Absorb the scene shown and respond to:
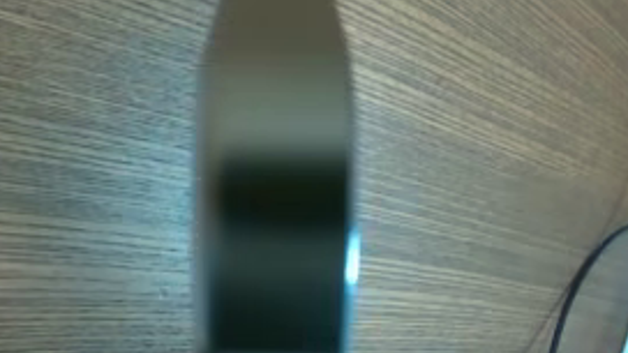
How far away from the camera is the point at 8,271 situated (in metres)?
0.190

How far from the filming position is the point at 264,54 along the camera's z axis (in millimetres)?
57

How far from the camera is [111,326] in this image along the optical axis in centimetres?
21.9

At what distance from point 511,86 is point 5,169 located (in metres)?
0.218

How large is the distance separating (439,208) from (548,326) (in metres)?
0.148

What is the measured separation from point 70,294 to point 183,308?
4.1cm

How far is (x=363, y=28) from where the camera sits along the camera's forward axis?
0.252m

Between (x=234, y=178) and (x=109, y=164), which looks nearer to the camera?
(x=234, y=178)

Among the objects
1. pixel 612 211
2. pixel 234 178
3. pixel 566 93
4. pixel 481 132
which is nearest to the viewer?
pixel 234 178

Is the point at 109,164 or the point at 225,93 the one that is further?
the point at 109,164

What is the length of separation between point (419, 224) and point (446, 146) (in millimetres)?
34

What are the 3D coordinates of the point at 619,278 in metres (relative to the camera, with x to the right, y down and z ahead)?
(0.186, 0.062, 0.471)

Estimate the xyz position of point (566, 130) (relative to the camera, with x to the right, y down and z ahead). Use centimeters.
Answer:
(12.2, -2.3, 36.9)

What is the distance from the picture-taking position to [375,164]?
0.912ft

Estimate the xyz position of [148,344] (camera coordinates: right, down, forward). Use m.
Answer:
(-0.051, 0.052, 0.230)

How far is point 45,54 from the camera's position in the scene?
17.9cm

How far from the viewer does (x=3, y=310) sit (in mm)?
193

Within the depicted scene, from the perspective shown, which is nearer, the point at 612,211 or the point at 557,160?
the point at 557,160

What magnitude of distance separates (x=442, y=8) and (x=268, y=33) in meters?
0.227

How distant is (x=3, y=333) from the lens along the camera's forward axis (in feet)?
0.639

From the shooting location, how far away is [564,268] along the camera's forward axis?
0.413 meters

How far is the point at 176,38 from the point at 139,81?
0.053ft

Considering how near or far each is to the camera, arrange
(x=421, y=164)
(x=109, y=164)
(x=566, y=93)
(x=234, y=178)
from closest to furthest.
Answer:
1. (x=234, y=178)
2. (x=109, y=164)
3. (x=421, y=164)
4. (x=566, y=93)
